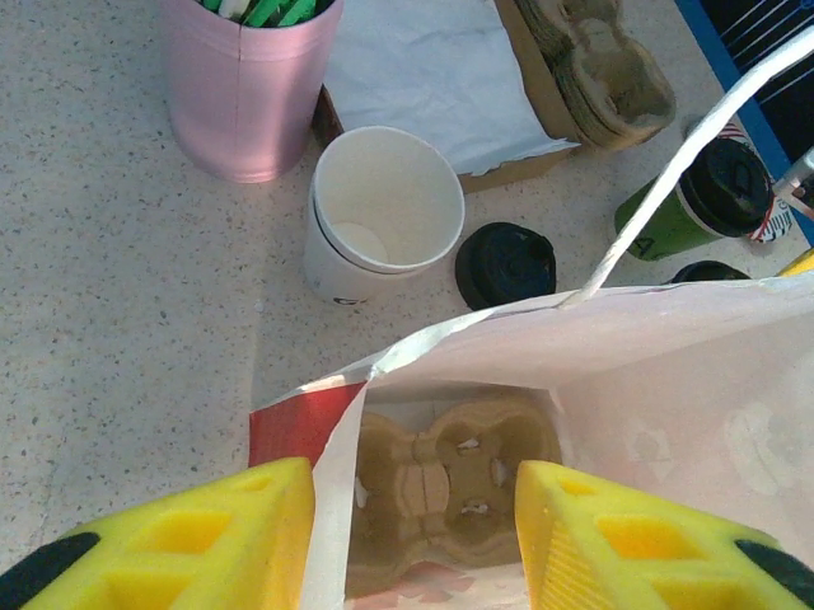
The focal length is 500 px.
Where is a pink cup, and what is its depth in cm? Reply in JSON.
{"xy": [248, 83], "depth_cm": 27.8}
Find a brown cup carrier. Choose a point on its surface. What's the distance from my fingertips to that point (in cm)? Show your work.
Where the fingertips would meet: at (413, 486), depth ≈ 9.3 cm
Brown cup carrier: at (458, 477), depth ≈ 35.2 cm
Forward = object depth − fingertip depth = 35.2 − 9.3 = 25.9 cm
Right of the fingertips ≈ 3.6 cm
Down from the fingertips ≈ 8.9 cm
Total distance = √(forward² + right² + down²) = √(25.9² + 3.6² + 8.9²) = 27.6 cm
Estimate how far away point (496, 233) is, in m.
0.415
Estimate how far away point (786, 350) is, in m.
0.214
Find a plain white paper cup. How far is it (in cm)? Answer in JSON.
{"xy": [383, 210], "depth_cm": 34.7}
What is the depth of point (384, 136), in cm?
28.8
